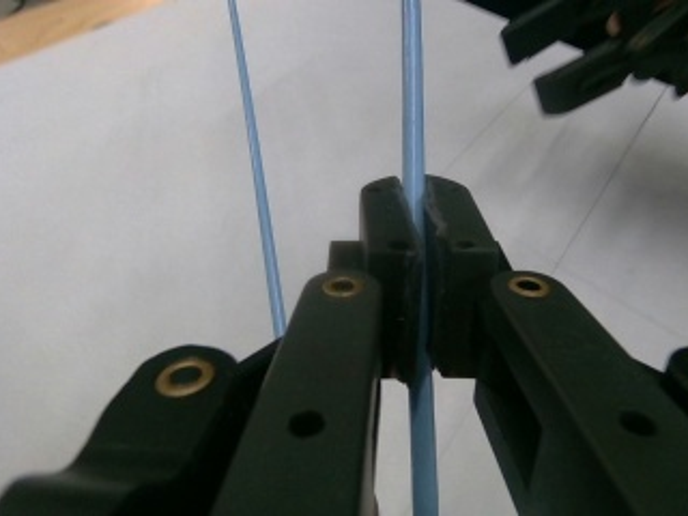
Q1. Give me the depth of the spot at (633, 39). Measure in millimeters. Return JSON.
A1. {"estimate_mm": 204}

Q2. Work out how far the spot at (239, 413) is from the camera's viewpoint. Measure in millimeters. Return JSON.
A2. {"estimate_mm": 66}

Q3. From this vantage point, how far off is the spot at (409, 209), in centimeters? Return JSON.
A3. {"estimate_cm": 10.2}

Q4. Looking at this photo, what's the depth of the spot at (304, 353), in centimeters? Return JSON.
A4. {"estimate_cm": 6.4}

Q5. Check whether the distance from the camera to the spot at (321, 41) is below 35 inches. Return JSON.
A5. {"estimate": true}

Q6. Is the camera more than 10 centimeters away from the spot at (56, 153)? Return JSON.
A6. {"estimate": true}

